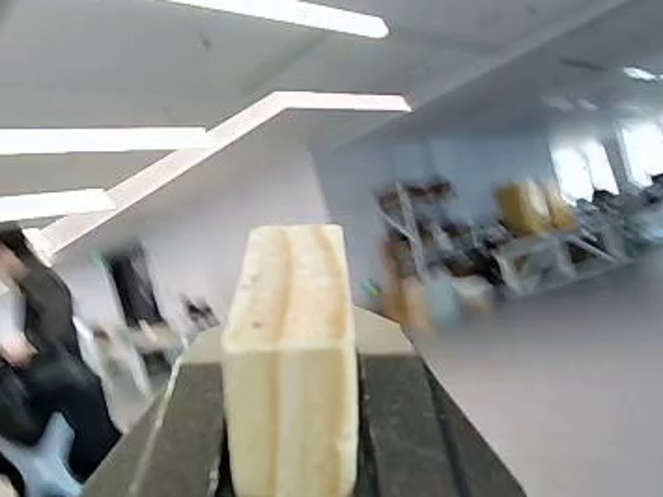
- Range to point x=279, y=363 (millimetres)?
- approx. 57 millimetres
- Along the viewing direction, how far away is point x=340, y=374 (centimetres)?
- approx. 5.9 centimetres
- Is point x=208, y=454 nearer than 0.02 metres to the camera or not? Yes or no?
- no
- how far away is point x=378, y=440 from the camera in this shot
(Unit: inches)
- approx. 2.4 inches
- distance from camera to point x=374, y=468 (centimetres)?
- approx. 6.0 centimetres
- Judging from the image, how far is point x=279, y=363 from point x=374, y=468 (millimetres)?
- approx. 16 millimetres
